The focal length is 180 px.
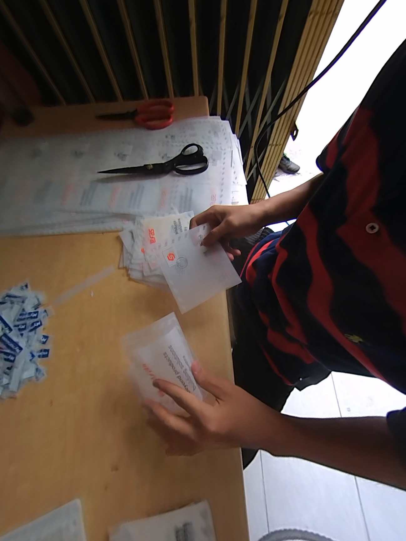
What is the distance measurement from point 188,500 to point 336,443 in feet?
0.68

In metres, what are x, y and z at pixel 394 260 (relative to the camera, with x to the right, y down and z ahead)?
(0.175, -0.009, 0.168)

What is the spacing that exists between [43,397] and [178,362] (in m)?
0.24

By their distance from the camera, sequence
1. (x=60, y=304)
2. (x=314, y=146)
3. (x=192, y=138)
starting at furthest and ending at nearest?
1. (x=314, y=146)
2. (x=192, y=138)
3. (x=60, y=304)

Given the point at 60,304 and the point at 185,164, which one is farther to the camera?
the point at 185,164

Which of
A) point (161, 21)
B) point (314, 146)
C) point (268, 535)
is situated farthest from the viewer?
point (314, 146)

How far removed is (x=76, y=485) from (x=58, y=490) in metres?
0.02

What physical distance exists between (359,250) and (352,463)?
10.36 inches

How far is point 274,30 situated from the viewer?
551 mm

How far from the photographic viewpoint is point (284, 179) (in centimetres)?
146.4

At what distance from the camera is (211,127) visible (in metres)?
0.47

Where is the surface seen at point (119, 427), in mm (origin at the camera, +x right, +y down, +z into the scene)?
(-124, 236, 275)

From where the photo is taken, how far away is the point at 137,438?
27.0 cm

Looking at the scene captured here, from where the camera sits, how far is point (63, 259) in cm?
36.7

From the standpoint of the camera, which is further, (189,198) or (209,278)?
(189,198)

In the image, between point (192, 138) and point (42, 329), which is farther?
point (192, 138)

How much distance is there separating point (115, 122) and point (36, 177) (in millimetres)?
245

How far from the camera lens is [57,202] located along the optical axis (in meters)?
0.40

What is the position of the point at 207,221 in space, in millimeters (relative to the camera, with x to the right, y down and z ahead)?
(8, -85, 319)

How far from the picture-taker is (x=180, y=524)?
9.23 inches

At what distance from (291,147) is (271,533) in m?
2.25

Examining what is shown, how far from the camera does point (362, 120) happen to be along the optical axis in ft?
0.69

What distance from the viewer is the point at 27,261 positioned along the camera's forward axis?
36.8 cm
